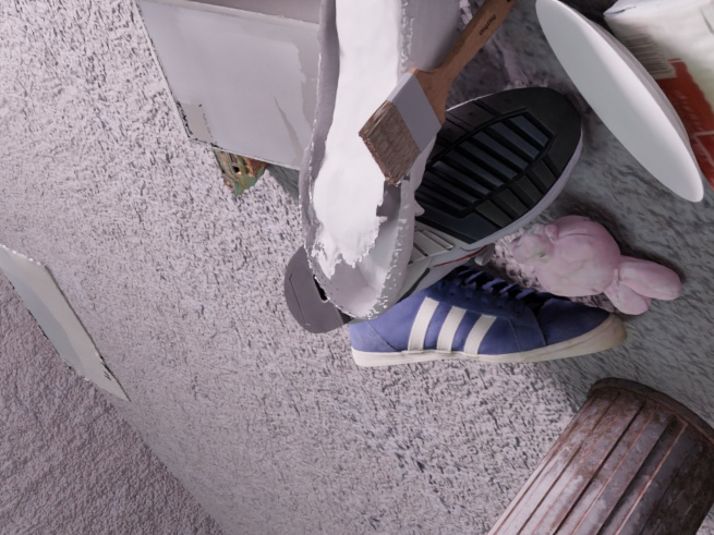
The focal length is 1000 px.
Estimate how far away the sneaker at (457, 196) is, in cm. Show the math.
Edges: (313, 333), (566, 95)
True span across the view: about 24.2 cm
Apparent span = sqrt((566 - 313)^2 + (333 - 95)^2) = 347 px
Depth = focal length * true span / apparent span = 1000 * 24.2 / 347 = 69.7 cm
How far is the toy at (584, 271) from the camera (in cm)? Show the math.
Edges: (511, 241), (682, 289)
True span across the view: about 12.0 cm
Apparent span = sqrt((682 - 511)^2 + (289 - 241)^2) = 178 px
Depth = focal length * true span / apparent span = 1000 * 12.0 / 178 = 67.4 cm
